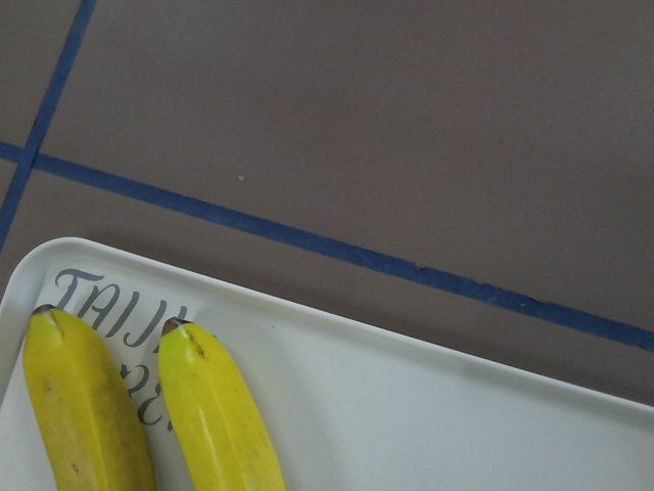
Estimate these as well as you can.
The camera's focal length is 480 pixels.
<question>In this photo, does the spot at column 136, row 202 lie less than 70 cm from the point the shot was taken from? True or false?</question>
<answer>true</answer>
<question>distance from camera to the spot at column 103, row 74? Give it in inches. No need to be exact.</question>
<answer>about 11 in</answer>
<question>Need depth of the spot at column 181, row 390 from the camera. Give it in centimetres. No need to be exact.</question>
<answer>about 22 cm</answer>
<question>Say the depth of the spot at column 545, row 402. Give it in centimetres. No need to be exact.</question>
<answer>about 24 cm</answer>
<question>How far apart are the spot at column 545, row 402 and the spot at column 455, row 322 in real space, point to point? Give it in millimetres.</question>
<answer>about 58 mm</answer>
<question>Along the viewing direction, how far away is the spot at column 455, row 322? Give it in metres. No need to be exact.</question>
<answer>about 0.25 m</answer>
